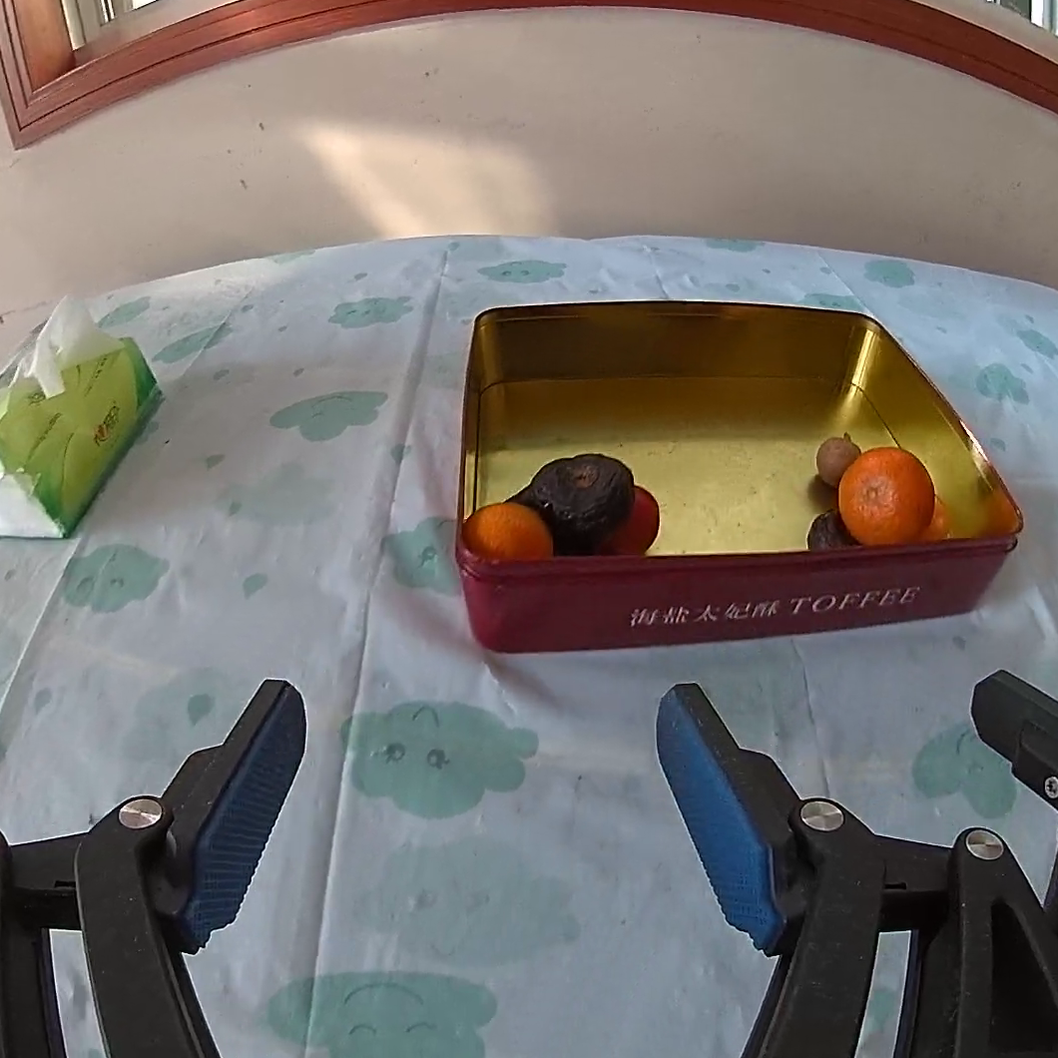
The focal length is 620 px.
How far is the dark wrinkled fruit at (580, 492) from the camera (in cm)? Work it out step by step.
Real span: about 3.4 cm
Edges: (558, 460), (609, 534)
Apparent span = sqrt((609 - 558)^2 + (534 - 460)^2) = 90 px
Distance from the camera = focal length * real span / apparent span = 620 * 3.4 / 90 = 23.4 cm
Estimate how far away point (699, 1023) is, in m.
0.13
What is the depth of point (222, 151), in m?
0.56
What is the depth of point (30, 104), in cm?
47.4
